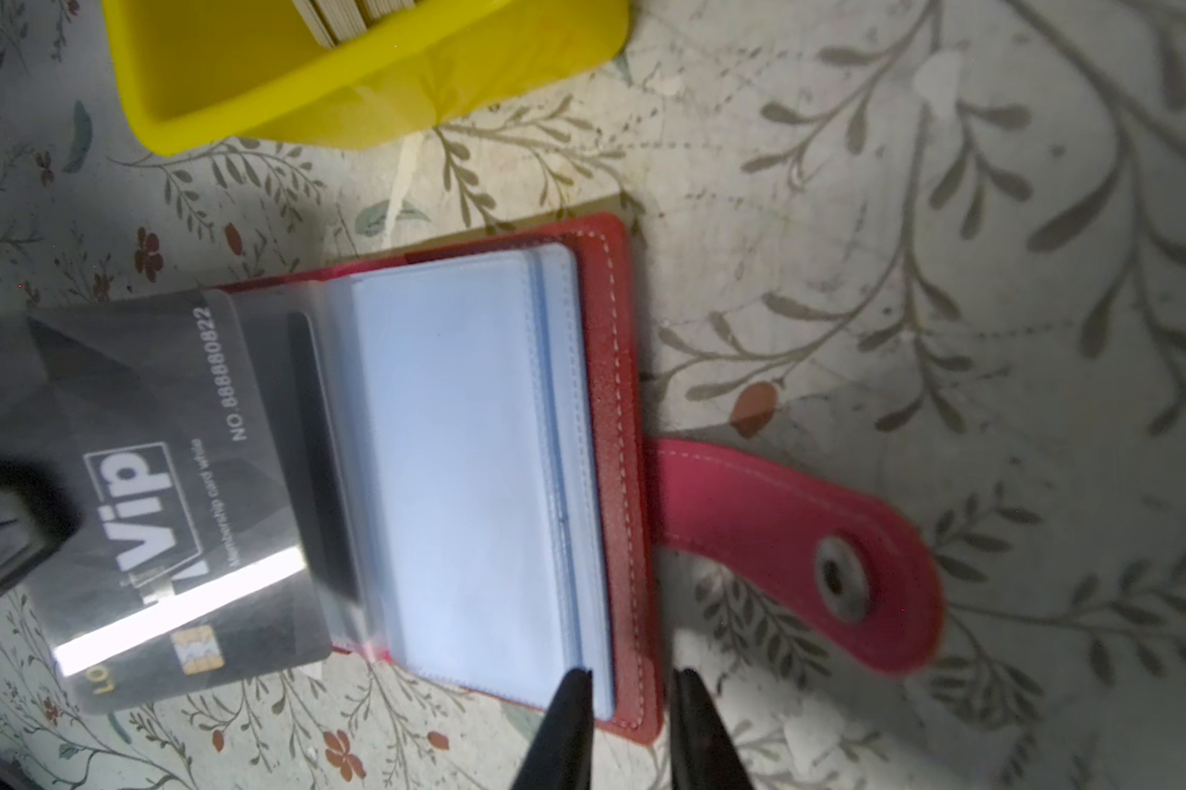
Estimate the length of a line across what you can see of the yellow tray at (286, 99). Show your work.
Actual size ≈ 8.9 cm
Edges: (113, 61), (608, 61)
Apparent size = 608 - 113 = 495 px
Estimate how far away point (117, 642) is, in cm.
10.8
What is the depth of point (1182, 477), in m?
0.073
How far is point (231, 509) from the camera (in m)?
0.111
